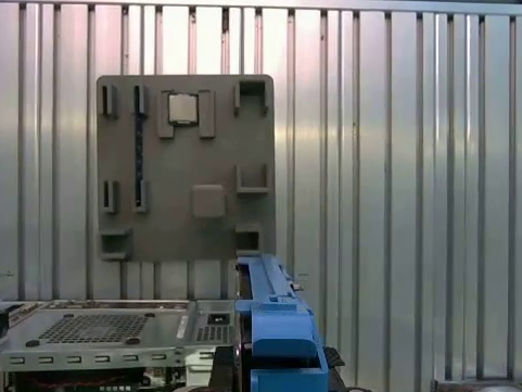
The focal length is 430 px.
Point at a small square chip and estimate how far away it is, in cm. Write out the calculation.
Pixel: (185, 106)
Opposite edges: (182, 93), (182, 124)
Apparent span = 124 - 93 = 31 px
Physical span ≈ 3.5 cm
Depth = focal length × physical span / apparent span = 430 × 3.5 / 31 = 48.5 cm
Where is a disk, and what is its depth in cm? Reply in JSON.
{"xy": [278, 348], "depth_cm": 12.2}
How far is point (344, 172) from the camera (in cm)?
52.2
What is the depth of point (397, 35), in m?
0.53
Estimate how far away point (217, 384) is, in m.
0.13
